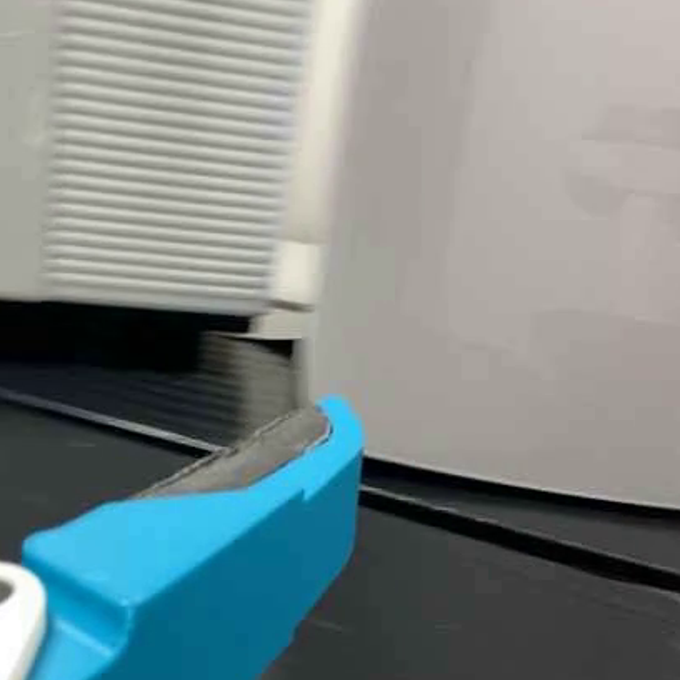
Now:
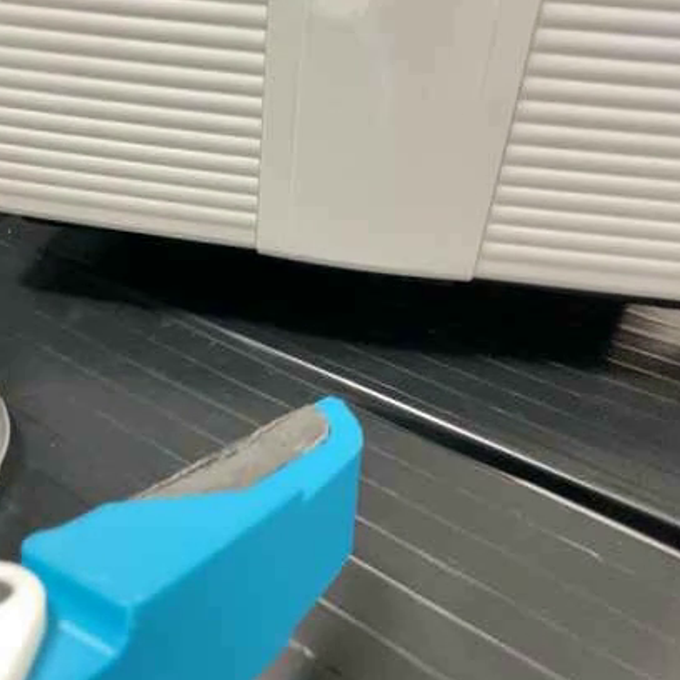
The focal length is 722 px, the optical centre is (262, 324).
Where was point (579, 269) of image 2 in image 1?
[115, 285]
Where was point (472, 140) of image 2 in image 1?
[23, 194]
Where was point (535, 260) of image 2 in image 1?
[84, 280]
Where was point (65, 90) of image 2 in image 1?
out of view
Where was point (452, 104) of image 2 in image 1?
[5, 168]
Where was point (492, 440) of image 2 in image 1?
[50, 401]
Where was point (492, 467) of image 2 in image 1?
[42, 414]
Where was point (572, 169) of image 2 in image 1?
[94, 214]
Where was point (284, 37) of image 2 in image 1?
out of view
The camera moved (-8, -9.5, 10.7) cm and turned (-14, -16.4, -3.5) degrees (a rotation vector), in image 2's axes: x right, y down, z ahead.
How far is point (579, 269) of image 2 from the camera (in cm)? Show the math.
Same point in image 1: (115, 285)
Lens distortion: small
Corrected for the turn = (115, 285) rotated by (14, 16.4, 3.5) degrees = (331, 100)
Disparity in x = 331 - 579 = -248 px
Pixels from centre = 331 - 262 = 69 px
Depth = (focal length * move right - pixels from centre * move ahead) / disparity = (722 * (-8) - 69 * 10.7) / (-248) = (-5776 - 738.3) / (-248) = -6514.3 / (-248) = 26.3 cm
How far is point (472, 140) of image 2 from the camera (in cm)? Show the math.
Same point in image 1: (23, 194)
Lens distortion: small
Corrected for the turn = (23, 194) rotated by (14, 16.4, 3.5) degrees = (243, 2)
Disparity in x = 243 - 472 = -229 px
Pixels from centre = 243 - 262 = -19 px
Depth = (focal length * move right - pixels from centre * move ahead) / disparity = (722 * (-8) - (-19) * 10.7) / (-229) = (-5776 - (-203.3)) / (-229) = -5572.7 / (-229) = 24.3 cm
